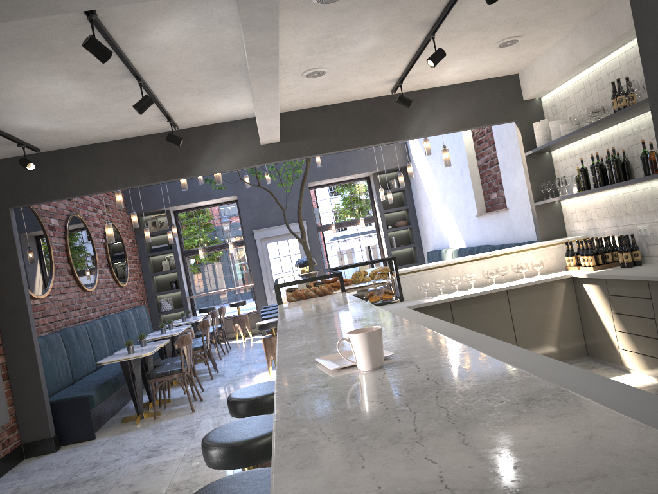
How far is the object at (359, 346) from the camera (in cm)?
150.0
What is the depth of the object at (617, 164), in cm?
488.9
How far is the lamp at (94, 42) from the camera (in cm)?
313.1
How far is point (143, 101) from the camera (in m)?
4.178
